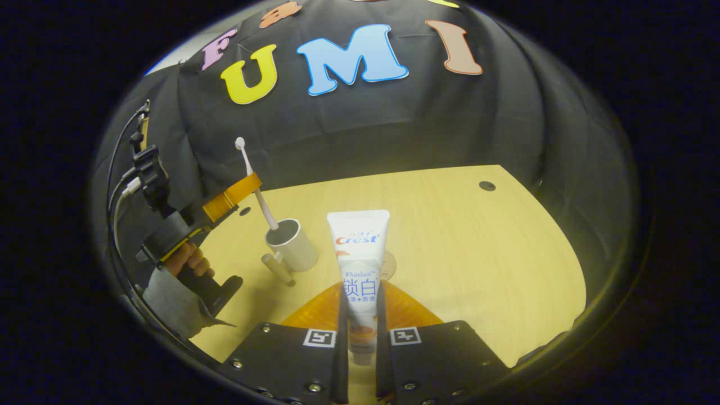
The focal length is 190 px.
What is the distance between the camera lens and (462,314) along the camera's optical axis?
0.652ft

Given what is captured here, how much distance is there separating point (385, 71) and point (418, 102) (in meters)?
0.159

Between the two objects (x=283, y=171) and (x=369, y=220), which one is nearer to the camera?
(x=369, y=220)

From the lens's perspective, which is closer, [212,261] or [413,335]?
[413,335]

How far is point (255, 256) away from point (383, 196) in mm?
403

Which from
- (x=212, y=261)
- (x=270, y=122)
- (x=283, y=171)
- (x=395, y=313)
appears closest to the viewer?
(x=395, y=313)

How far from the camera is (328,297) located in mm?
114

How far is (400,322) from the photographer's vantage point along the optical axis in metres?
0.080

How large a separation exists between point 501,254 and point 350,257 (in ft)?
1.064

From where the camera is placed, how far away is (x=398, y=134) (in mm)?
550

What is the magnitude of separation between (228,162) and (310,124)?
1.650 ft

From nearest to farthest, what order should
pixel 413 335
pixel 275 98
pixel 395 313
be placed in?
pixel 413 335, pixel 395 313, pixel 275 98

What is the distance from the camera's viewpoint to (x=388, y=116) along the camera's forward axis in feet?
1.694

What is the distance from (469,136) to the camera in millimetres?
496

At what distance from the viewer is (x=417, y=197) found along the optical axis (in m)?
0.478

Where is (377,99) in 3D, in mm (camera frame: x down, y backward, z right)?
(-399, -486, 53)

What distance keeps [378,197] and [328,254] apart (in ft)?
0.796

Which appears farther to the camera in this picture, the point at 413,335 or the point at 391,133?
the point at 391,133

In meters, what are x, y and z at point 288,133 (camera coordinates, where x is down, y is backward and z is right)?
(-0.335, -0.617, -0.287)

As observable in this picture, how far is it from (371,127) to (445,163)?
0.986 ft

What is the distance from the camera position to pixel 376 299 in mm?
121

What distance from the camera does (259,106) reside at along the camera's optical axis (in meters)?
0.543

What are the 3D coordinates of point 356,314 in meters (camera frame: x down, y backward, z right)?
(0.095, -0.119, -0.003)
